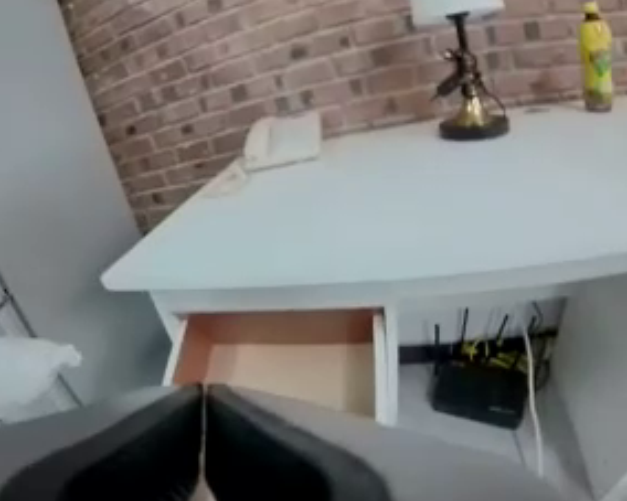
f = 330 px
**Answer this for the image: the spot at [513, 316] closer to the camera than the phone at [283, 140]?**
No.

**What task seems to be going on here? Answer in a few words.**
Opening or closing a desk drawer

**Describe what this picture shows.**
A gripper is in front of a white desk with an open, empty drawer, with a lamp, a phone and a yellow bottle on the desktop and a black router underneath.

**The spot at [160, 91] is how far from the camera? Measure in inches.**
31.5 in, roughly.

**What's the camera depth reading for the lamp at [453, 18]? Measure in inches.**
Estimated at 20.1 in.

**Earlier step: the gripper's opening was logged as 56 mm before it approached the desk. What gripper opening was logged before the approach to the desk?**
The gripper opening was logged as 56 mm.

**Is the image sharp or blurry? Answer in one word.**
Blurry

